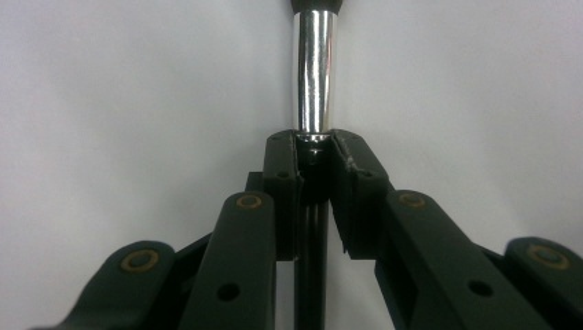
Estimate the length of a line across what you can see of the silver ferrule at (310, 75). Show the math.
True span ≈ 1.2 cm
Endpoints: (293, 75), (333, 76)
Apparent span = √((333 − 293)² + (76 − 75)²) = 40 px
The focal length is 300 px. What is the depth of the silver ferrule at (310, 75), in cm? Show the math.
Distance from the camera = focal length × true span ÷ apparent span = 300 × 1.2 ÷ 40 = 9.0 cm
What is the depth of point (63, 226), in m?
0.112
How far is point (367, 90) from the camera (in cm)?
10.4
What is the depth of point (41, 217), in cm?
11.2
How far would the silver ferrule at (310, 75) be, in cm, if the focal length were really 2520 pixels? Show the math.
Distance from the camera = focal length × true span ÷ apparent span = 2520 × 1.2 ÷ 40 = 75.6 cm
